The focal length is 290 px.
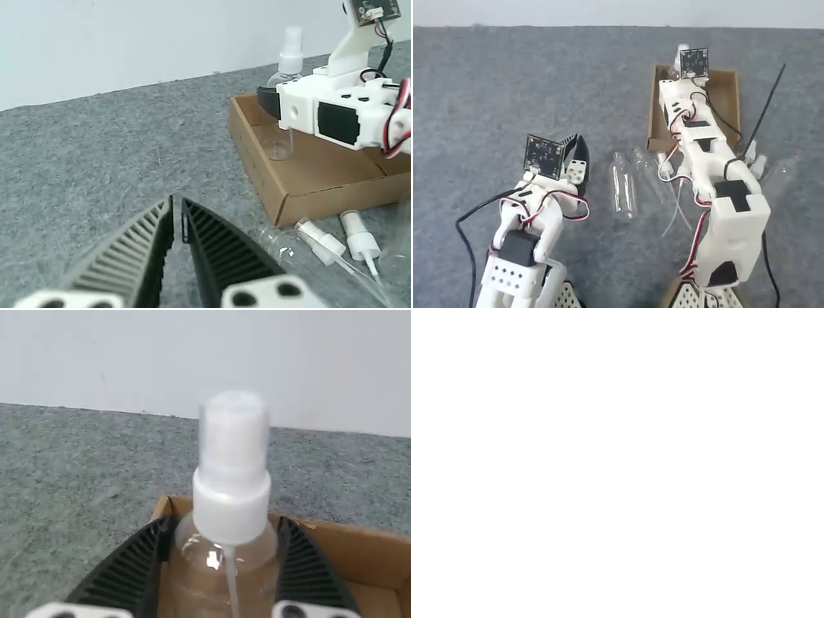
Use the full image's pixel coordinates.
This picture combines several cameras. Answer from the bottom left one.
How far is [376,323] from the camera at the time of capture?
322 millimetres

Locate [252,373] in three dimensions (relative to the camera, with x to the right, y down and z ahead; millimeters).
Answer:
(56, -124, 398)

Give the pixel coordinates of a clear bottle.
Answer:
(229,546)

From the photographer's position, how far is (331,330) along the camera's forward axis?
33.5cm

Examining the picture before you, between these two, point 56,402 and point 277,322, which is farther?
point 56,402

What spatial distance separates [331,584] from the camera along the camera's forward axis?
3.46 inches

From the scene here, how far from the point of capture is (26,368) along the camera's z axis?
1.419 feet

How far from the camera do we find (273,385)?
1.333 ft

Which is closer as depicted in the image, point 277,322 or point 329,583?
point 329,583

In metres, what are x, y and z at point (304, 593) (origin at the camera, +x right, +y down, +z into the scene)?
(0.027, 0.037, 0.083)

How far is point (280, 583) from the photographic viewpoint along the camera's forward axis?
85 mm

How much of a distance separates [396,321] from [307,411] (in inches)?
5.83

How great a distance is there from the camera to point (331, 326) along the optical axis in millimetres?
331

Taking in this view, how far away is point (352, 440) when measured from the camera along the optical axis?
1.278 ft

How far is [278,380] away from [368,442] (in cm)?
14.6

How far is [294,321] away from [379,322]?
92 mm

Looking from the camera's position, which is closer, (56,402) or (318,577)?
(318,577)

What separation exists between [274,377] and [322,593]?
35.4cm
